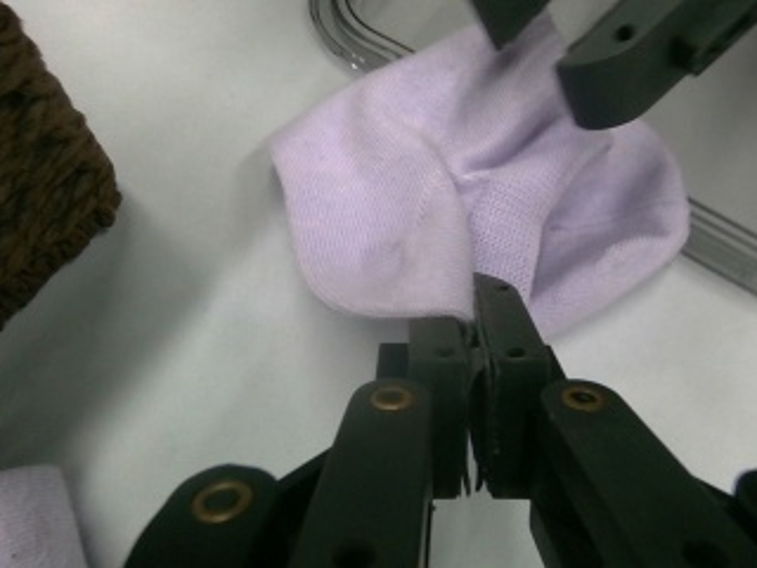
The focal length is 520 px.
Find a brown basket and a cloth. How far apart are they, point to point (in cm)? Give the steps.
Brown basket: at (13, 197), depth ~ 9.7 cm
Cloth: at (448, 181), depth ~ 10.4 cm
Offset across the image ~ 8.4 cm
Depth offset = 10.4 - 9.7 = 0.7 cm
Total distance = sqrt(offset across the image**2 + depth offset**2) = sqrt(8.4**2 + 0.7**2) = 8.4 cm
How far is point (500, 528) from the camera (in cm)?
10.7
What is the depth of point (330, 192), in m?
0.104
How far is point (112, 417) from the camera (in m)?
0.106
